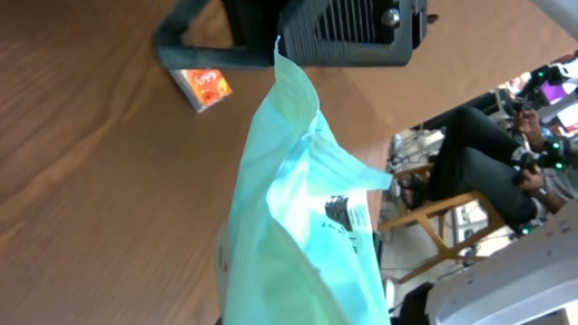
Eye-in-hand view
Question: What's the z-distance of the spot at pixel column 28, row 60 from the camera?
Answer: 35.4 centimeters.

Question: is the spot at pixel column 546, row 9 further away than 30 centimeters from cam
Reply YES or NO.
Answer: NO.

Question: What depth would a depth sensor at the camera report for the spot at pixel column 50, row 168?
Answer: 33.1 centimeters.

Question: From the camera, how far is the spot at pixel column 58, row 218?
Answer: 32.0 centimeters.

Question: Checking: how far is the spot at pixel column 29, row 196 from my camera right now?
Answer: 31.0 centimeters.

